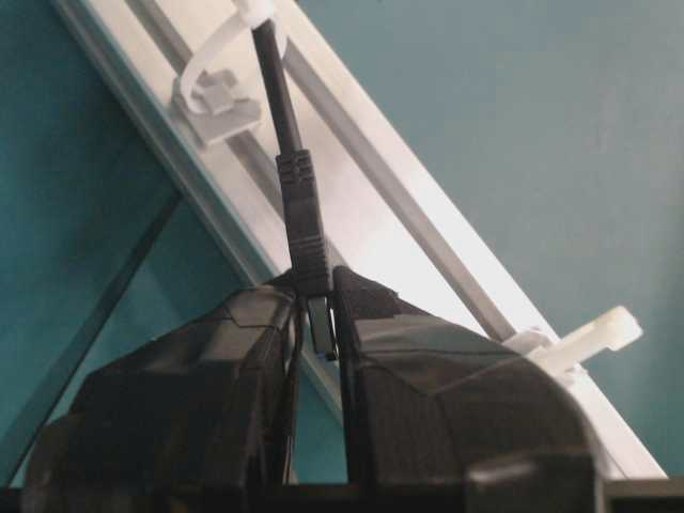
Distance of the spot at pixel x=415, y=57 from the lens (centimetres)? Answer in a sentence.
Along the camera's viewing axis, the spot at pixel x=415, y=57 is 26 cm out.
I'd like the distance from the camera to the spot at pixel x=415, y=296. Give it in centimetres. Answer in a sentence.
From the lens, the spot at pixel x=415, y=296 is about 19 cm away.
Please give distance of the spot at pixel x=615, y=206 from the spot at pixel x=609, y=115. Give it in centimetres. Answer in a sentence.
The spot at pixel x=609, y=115 lies at a distance from the spot at pixel x=615, y=206 of about 4 cm.
Estimate the camera's range to the spot at pixel x=609, y=115. Give it in centimetres. Answer in a sentence.
The photo places the spot at pixel x=609, y=115 at a depth of 27 cm.
